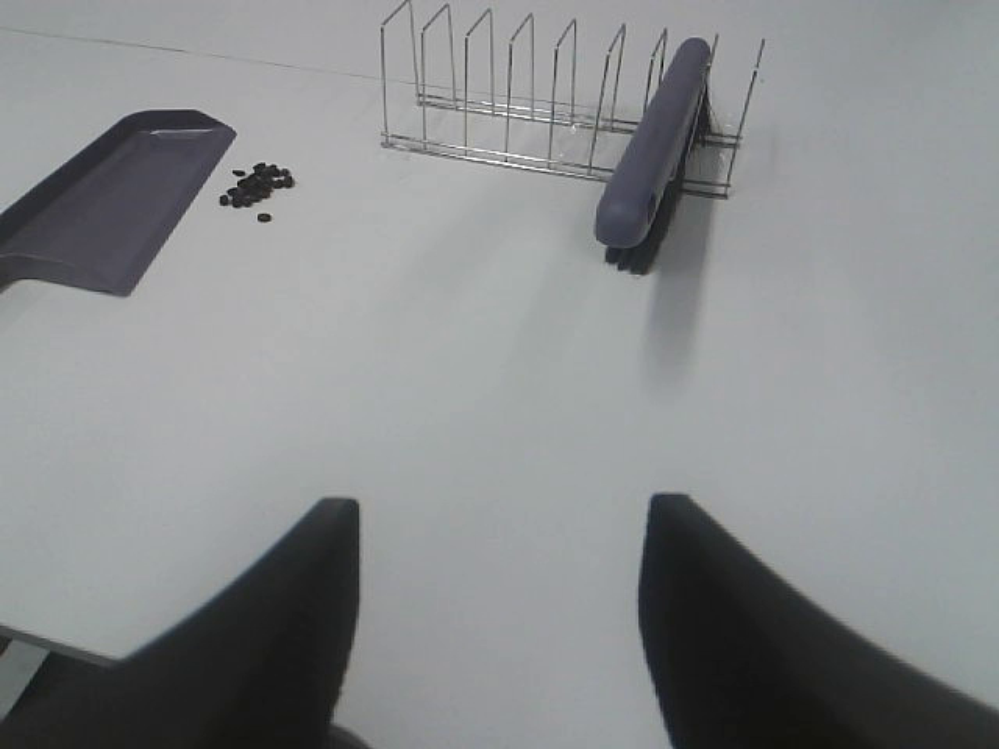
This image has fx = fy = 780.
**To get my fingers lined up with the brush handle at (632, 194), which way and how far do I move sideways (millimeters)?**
Right by 77 mm

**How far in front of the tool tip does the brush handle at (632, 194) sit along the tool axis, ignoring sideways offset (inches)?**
12.3 in

